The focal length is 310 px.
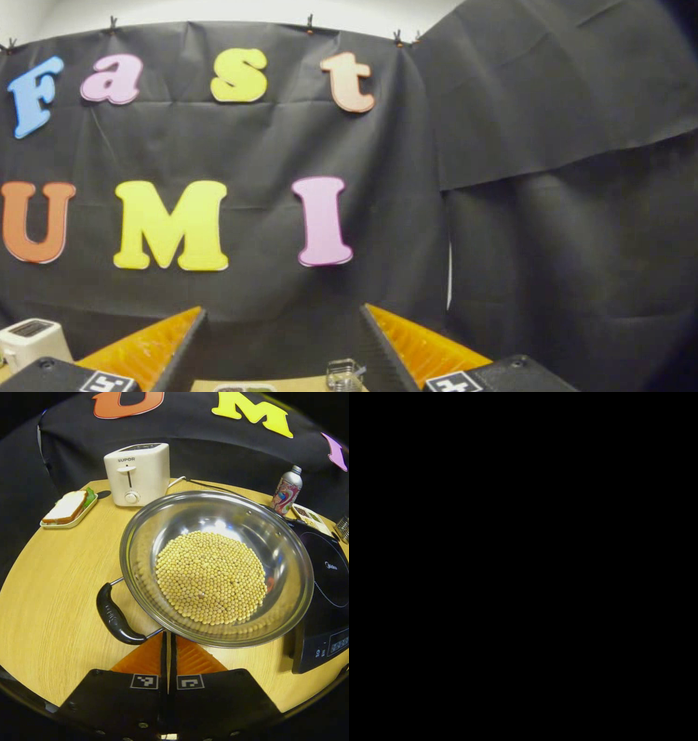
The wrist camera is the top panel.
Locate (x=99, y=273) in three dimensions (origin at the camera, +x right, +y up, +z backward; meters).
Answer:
(-0.738, -0.277, -0.641)

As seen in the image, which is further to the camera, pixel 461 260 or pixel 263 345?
pixel 461 260

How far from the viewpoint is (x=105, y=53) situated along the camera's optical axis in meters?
0.735

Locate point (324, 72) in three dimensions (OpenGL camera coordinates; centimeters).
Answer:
(-7.0, 53.7, -106.3)

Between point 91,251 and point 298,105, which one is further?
point 298,105

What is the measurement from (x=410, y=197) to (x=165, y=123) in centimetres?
87.5

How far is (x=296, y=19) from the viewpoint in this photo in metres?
1.121

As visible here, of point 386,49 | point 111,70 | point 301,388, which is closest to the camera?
point 301,388

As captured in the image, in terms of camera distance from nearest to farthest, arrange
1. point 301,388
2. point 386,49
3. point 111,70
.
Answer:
point 301,388, point 111,70, point 386,49

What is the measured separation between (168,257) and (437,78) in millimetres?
1173

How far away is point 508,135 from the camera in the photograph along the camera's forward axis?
2.497 feet

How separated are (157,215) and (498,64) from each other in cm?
118.3

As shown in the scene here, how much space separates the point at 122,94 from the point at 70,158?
0.319 meters

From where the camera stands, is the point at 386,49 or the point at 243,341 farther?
the point at 386,49

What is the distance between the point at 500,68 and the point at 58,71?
62.26 inches

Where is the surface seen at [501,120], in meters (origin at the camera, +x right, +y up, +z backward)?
(0.468, 0.246, -0.783)

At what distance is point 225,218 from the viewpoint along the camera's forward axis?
0.838 meters

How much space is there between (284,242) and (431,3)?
2330 mm

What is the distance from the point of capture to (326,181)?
94.7 centimetres

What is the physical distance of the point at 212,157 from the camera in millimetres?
865

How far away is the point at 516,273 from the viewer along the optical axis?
0.722m

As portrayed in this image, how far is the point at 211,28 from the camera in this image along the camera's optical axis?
946 millimetres

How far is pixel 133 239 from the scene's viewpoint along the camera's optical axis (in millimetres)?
717
